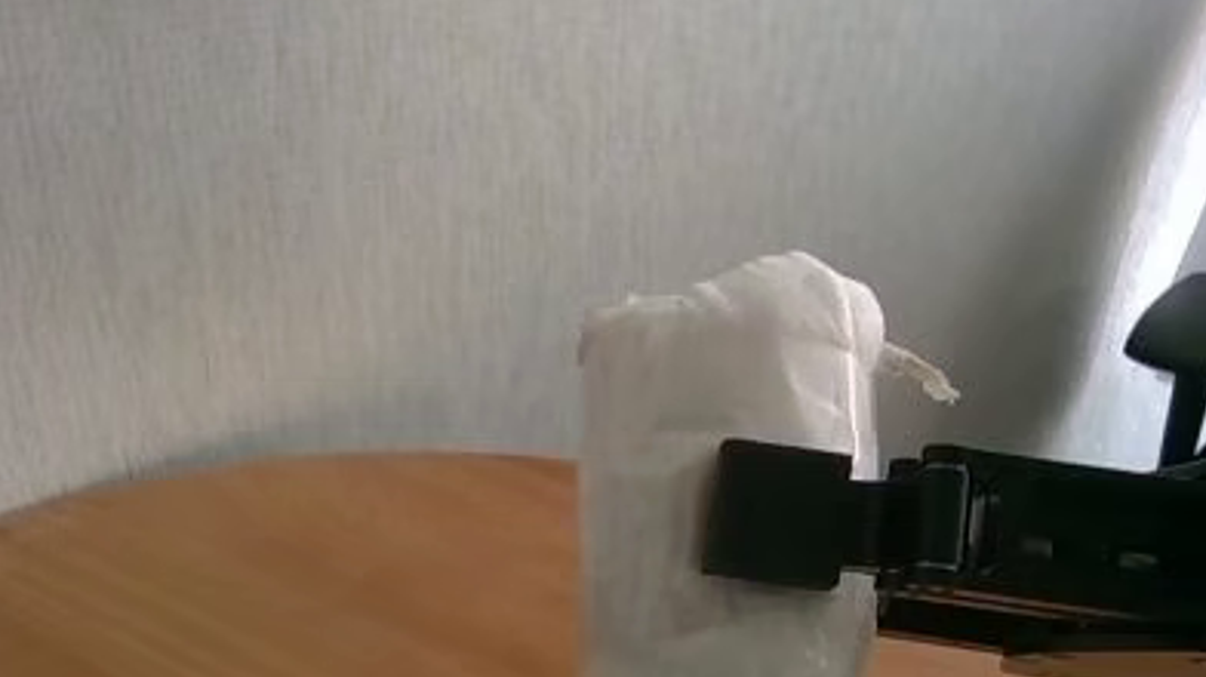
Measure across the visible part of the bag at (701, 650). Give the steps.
True size ≈ 3.8 cm
Opposite edges: (583, 650), (869, 650)
Size in the image = 869 - 583 = 286 px
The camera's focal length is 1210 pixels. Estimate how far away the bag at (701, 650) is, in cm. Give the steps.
Depth = focal length * true size / size in the image = 1210 * 3.8 / 286 = 16.1 cm
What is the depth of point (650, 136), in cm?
67.1
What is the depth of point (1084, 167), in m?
1.070
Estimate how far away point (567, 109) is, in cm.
61.9
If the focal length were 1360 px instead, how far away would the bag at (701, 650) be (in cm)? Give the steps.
Depth = focal length * true size / size in the image = 1360 * 3.8 / 286 = 18.1 cm
